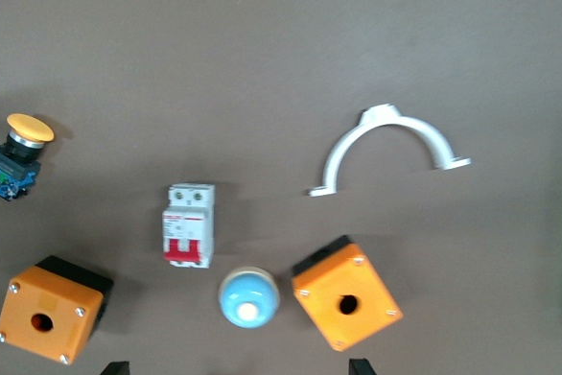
**Question:** If the white curved bracket at pixel (380, 115) were slid to the circuit breaker at pixel (188, 215), which way would it move in the image, down or up?
**Answer:** Down

**Question:** Horizontally, is the circuit breaker at pixel (188, 215) on the left of the gripper?
**Answer:** Yes

**Question:** As the image shows it, is the white curved bracket at pixel (380, 115) left or right of the circuit breaker at pixel (188, 215)?
**Answer:** Right

